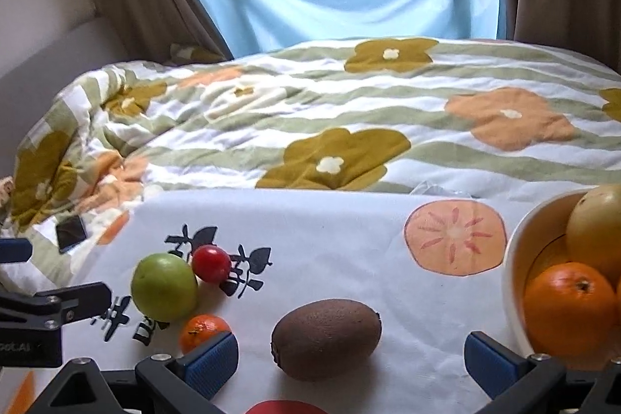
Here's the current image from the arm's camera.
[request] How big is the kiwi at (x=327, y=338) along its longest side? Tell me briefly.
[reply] Approximately 2.6 in.
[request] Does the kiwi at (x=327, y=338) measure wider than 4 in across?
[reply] no
